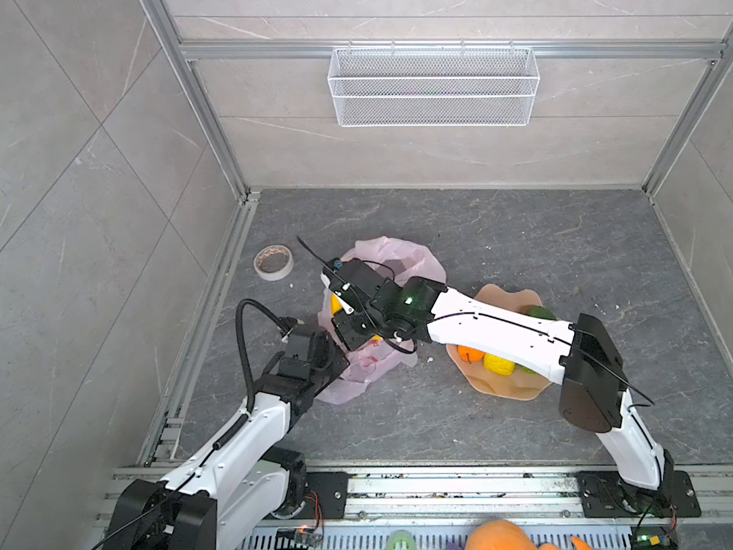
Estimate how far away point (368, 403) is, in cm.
85.8
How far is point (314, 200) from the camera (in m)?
1.203
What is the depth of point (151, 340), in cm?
87.9
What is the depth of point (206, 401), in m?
0.859
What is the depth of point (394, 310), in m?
0.580
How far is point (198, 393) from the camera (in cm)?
87.1
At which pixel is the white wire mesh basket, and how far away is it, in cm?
(373, 92), 89.8 cm
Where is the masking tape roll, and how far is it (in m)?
(265, 249), 1.073 m
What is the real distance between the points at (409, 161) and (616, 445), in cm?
82.8
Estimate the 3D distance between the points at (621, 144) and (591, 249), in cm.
30.3
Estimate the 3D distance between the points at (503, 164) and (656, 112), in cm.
40.2
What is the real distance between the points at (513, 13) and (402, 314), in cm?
67.3
